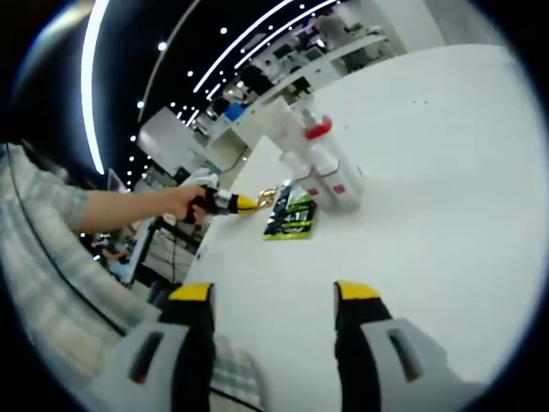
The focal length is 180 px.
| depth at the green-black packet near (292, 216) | 0.339 metres |
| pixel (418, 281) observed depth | 0.133 metres |
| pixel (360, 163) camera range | 0.302 metres |
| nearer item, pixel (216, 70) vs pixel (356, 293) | pixel (356, 293) |
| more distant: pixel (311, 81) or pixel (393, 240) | pixel (311, 81) |
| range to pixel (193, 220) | 0.393 metres |
